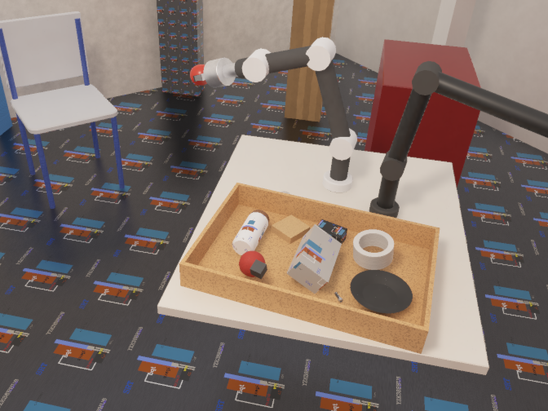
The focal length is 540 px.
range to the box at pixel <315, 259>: 135 centimeters
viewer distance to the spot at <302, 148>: 199 centimeters
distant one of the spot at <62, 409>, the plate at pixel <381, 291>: the spot at <62, 409>
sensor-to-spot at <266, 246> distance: 150 centimeters
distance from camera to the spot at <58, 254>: 247 centimeters
